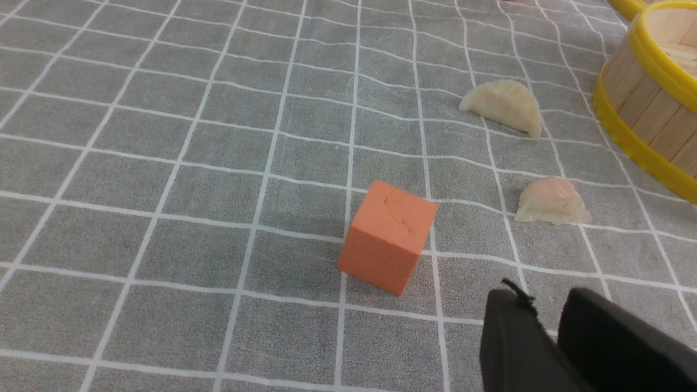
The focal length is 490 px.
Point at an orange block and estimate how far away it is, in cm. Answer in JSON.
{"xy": [388, 243], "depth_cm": 22.1}
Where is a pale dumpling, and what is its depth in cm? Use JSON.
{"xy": [504, 105], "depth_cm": 35.9}
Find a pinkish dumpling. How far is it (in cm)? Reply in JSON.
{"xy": [551, 202], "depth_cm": 31.0}
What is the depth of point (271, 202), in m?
0.268
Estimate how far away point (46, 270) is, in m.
0.218
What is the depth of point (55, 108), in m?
0.286
